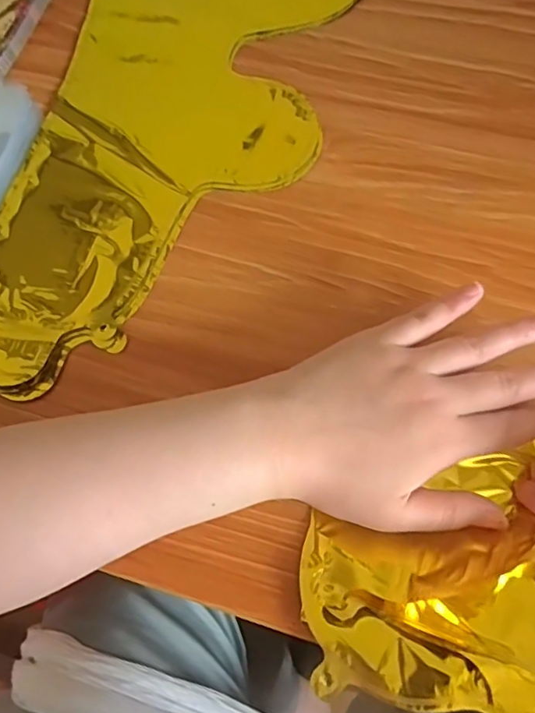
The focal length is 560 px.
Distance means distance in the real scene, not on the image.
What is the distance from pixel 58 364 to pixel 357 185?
8.82 inches

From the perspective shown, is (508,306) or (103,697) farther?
(103,697)

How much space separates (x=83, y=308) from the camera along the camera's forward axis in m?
0.340

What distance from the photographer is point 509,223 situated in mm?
359

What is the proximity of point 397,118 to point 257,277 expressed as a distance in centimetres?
15.7

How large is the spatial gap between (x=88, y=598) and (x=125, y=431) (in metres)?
0.302

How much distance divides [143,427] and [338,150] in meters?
0.239

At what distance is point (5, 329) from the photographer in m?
0.333

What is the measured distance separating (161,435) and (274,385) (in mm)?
60

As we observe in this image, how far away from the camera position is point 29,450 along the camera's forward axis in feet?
0.860

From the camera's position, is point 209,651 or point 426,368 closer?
point 426,368

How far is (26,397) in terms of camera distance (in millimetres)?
319

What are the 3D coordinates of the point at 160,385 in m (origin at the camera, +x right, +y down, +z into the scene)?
(-0.065, 0.018, 0.337)

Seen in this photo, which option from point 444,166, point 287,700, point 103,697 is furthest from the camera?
point 287,700

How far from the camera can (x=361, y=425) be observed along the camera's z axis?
270mm

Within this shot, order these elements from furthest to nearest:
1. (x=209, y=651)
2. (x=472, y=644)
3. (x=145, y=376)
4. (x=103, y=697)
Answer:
(x=209, y=651) → (x=103, y=697) → (x=145, y=376) → (x=472, y=644)

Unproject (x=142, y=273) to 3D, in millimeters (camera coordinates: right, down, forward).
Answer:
(-79, -53, 349)

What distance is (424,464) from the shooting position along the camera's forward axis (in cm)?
27.1

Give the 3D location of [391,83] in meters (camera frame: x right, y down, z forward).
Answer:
(0.090, -0.197, 0.403)

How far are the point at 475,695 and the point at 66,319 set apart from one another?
28.9 centimetres

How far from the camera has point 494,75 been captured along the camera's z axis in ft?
1.345

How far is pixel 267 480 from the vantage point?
0.264 m

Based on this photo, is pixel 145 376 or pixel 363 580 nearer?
pixel 363 580
